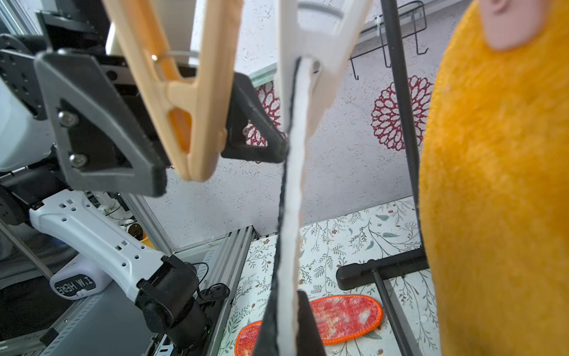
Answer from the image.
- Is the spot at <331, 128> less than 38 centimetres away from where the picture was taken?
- nope
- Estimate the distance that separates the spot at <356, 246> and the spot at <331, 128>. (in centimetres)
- about 28.1 centimetres
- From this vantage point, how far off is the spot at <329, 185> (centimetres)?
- about 64.1 centimetres
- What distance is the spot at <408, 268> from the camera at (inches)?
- about 14.7 inches
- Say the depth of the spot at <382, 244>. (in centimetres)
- about 45.0 centimetres
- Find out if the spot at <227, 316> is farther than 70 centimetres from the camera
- nope
